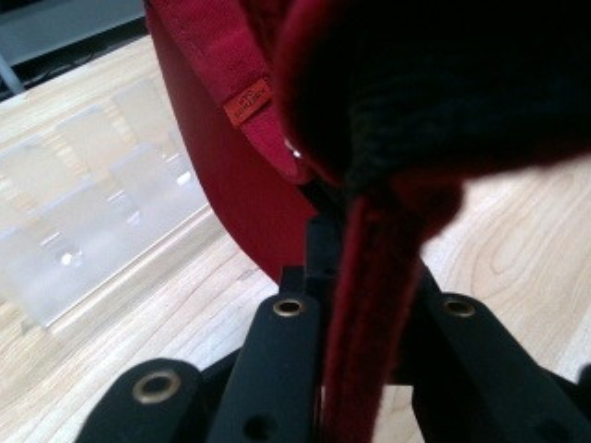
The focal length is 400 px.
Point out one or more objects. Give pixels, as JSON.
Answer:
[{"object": "small orange label", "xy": [248, 102]}]

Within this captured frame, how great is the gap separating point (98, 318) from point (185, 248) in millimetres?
63

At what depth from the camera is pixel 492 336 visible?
0.06 metres

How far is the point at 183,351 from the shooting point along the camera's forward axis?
0.696ft

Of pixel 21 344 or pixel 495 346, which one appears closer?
pixel 495 346

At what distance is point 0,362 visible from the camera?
220 mm

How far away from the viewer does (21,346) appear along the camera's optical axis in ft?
0.74

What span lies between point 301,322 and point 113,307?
0.20 metres

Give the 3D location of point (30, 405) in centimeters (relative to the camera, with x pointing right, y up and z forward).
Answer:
(-13.2, -9.2, 20.3)

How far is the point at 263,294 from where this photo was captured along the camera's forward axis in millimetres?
229

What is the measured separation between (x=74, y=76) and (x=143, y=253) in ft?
0.91

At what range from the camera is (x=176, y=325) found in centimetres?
22.3

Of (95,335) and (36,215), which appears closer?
(36,215)

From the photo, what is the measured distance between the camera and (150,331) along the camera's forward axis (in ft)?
0.73

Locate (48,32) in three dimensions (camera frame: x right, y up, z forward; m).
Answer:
(-0.848, 0.653, 1.401)

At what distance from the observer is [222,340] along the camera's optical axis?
214 millimetres

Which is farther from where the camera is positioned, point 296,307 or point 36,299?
point 36,299

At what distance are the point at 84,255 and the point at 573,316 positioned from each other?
0.26m
